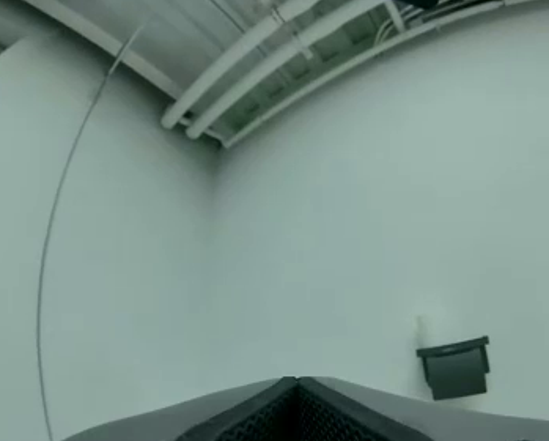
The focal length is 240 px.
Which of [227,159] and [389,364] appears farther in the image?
[227,159]

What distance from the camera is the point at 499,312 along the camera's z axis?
1.474 feet

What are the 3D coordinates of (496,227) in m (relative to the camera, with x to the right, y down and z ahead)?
(0.654, -0.007, 0.550)

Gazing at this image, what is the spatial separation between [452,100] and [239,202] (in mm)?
1132

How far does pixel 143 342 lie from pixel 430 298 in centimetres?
104.2

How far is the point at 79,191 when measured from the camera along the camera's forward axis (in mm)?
867

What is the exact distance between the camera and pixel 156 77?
4.221 ft

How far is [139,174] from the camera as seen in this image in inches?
45.28

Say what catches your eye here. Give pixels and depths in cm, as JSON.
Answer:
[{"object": "holder", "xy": [453, 369], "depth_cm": 39.2}]

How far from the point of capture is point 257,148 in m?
1.471

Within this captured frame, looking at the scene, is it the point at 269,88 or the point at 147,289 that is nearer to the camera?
the point at 147,289

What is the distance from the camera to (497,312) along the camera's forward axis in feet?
1.482

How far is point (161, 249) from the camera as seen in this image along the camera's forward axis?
107.6 cm

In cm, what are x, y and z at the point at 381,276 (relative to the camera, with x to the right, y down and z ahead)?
(34.3, 17.2, 70.3)

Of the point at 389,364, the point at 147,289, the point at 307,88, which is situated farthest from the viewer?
the point at 307,88

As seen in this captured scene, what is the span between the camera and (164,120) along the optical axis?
4.489ft

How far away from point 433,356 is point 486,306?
225 mm

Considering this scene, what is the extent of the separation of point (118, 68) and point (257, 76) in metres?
0.908
